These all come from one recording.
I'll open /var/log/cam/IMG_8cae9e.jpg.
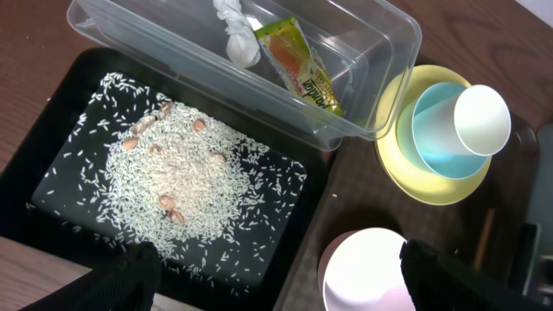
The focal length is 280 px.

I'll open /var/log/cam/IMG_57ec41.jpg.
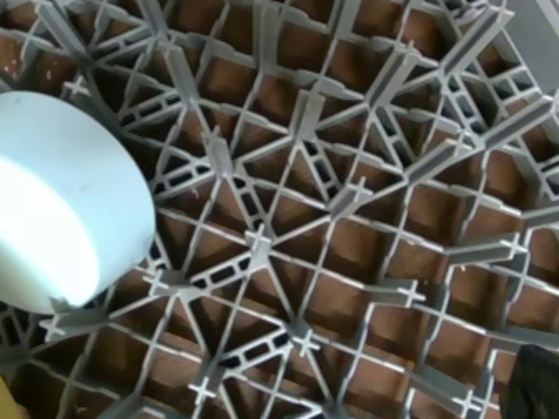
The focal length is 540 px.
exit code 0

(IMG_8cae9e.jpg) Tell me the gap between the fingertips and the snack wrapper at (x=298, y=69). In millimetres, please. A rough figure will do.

approximately 272 millimetres

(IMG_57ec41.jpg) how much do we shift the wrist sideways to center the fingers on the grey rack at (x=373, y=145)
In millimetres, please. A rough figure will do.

86 millimetres right

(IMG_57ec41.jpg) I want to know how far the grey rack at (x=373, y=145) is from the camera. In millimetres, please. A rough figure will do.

approximately 340 millimetres

